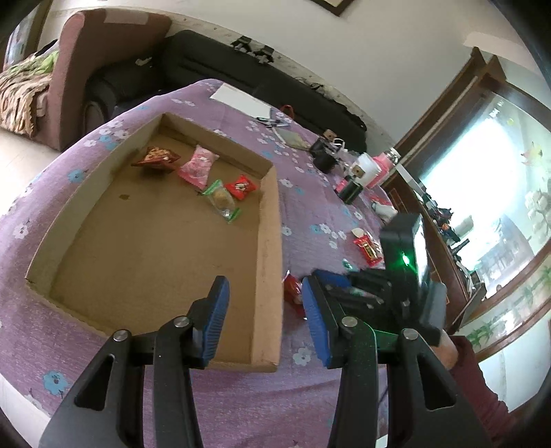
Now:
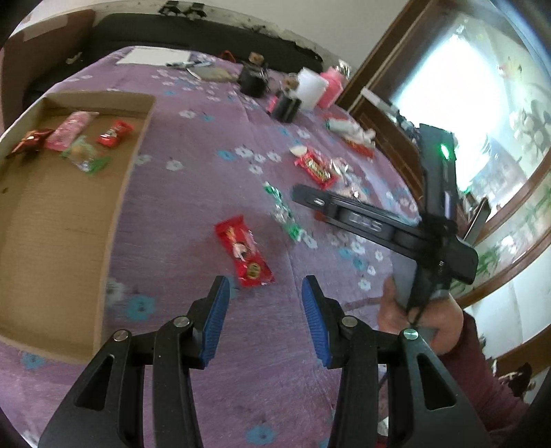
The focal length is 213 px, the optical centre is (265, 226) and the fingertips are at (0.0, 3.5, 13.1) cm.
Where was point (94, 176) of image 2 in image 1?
[232, 223]
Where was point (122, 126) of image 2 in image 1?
[248, 183]
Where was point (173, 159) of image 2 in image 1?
[285, 225]
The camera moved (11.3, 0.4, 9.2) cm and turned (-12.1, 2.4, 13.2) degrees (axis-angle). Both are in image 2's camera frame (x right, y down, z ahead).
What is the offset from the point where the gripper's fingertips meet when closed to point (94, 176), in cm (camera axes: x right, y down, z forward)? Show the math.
In image 1: (232, 223)
Lens distortion: too large to triangulate
Depth by eye ≈ 15.6 cm
Right of the camera ≈ -17.0 cm
Down from the camera ≈ -5.0 cm
Offset = (right, down, depth) - fingertips = (-17.0, -5.0, 15.6) - (0.0, 3.5, 13.1) = (-17.0, -8.5, 2.5) cm
Between the fingers? no
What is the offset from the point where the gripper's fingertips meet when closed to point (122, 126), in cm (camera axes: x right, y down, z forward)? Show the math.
In image 1: (248, 183)
Lens distortion: too large to triangulate
Depth by eye ≈ 18.9 cm
Right of the camera ≈ -16.9 cm
Down from the camera ≈ -11.7 cm
Offset = (right, down, depth) - fingertips = (-16.9, -11.7, 18.9) - (0.0, 3.5, 13.1) = (-16.9, -15.2, 5.8) cm
Between the fingers? no
